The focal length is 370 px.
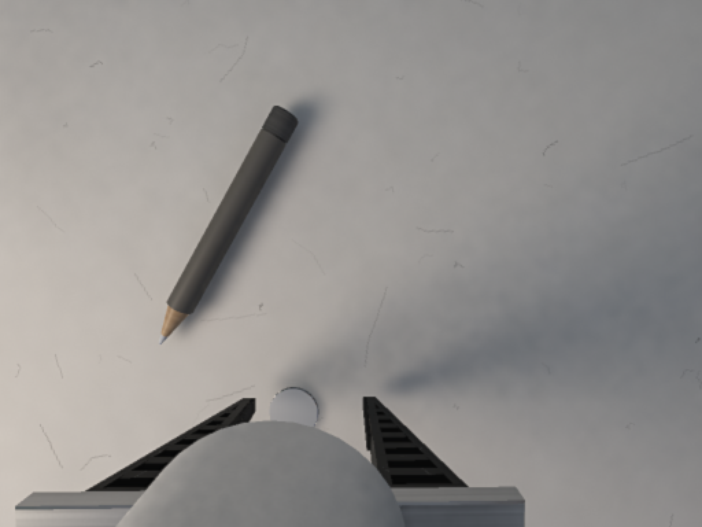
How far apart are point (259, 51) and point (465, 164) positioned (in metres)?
0.110

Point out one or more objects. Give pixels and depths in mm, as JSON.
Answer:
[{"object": "marker", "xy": [228, 217], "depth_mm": 166}, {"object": "coin", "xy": [294, 406], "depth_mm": 179}]

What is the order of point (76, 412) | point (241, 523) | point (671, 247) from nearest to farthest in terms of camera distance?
1. point (241, 523)
2. point (671, 247)
3. point (76, 412)

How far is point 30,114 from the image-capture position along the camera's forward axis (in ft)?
0.596

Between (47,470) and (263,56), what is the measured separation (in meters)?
0.236

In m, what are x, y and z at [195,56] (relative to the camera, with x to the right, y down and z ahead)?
(-0.074, -0.098, 0.175)

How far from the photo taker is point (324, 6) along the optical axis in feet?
0.559

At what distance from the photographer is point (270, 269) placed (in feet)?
0.586

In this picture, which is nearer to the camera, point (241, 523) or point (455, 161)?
point (241, 523)

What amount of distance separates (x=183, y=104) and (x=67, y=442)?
0.181m

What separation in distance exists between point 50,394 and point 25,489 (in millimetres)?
53

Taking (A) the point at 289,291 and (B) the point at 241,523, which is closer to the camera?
(B) the point at 241,523

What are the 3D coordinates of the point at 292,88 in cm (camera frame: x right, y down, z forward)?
(-2.7, -8.2, 17.3)

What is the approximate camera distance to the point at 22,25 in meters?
0.180

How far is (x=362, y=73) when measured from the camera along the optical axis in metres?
0.171

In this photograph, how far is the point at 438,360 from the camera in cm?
17.6

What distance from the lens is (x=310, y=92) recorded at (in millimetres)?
173

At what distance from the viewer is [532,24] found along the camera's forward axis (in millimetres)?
165
